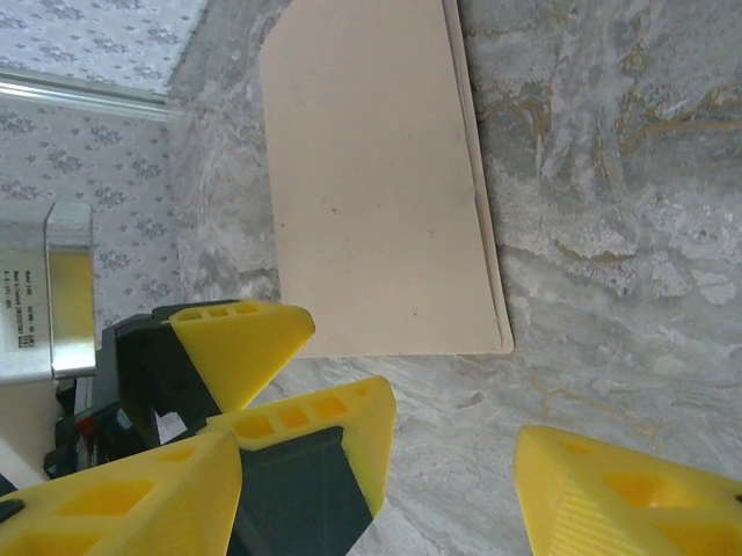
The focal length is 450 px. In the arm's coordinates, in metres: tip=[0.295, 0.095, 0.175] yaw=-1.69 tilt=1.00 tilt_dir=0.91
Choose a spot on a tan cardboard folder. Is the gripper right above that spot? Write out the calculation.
Tan cardboard folder: at (385, 238)
Going straight down, the gripper lands at: (679, 357)
Gap right in the picture ≈ -0.190 m
Gap up in the picture ≈ 0.068 m
Picture right, in the arm's axes = (cos(yaw), sin(yaw)) = (cos(-1.69), sin(-1.69)) = (-0.119, -0.993)
Picture up, in the arm's axes = (-sin(yaw), cos(yaw)) = (0.993, -0.119)
Move = gap right · picture right + gap up · picture up = -0.190 · (-0.119, -0.993) + 0.068 · (0.993, -0.119) = (0.090, 0.181) m
Target = tip + move = (0.295, 0.095) + (0.090, 0.181) = (0.385, 0.276) m
Length of the move = √(0.090² + 0.181²) = 0.202 m
Lined up (within 0.02 m)? 0.202 ≥ 0.02, so no
